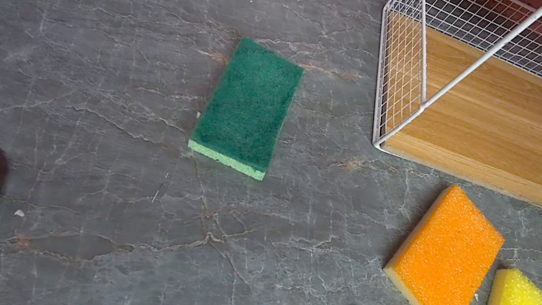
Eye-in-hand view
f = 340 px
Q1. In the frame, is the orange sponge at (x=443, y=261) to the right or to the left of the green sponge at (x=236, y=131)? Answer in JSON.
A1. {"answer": "right"}

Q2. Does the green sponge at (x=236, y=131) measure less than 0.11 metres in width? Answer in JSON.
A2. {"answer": true}

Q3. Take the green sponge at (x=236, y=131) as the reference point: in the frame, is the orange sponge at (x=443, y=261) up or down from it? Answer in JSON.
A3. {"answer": "down"}

